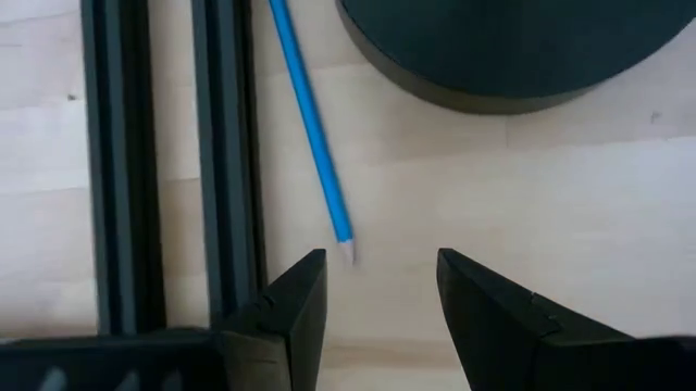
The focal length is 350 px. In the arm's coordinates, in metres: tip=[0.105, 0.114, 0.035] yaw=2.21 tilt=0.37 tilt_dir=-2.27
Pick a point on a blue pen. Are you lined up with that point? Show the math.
Blue pen: at (342, 217)
Where the gripper would land: (383, 241)
Error right in the picture ≈ -0.019 m
Error up in the picture ≈ 0.011 m
Picture right, in the arm's axes = (cos(yaw), sin(yaw)) = (cos(2.21), sin(2.21)) = (-0.597, 0.803)
Picture up, in the arm's axes = (-sin(yaw), cos(yaw)) = (-0.803, -0.597)
Move = error right * picture right + error up * picture up = -0.019 * (-0.597, 0.803) + 0.011 * (-0.803, -0.597) = (0.003, -0.022) m
Goal = tip + move = (0.105, 0.114) + (0.003, -0.022) = (0.108, 0.092) m
Length of the move = sqrt(0.003^2 + (-0.022)^2) = 0.022 m
Lined up (within 0.02 m)? 0.022 >= 0.02, so no
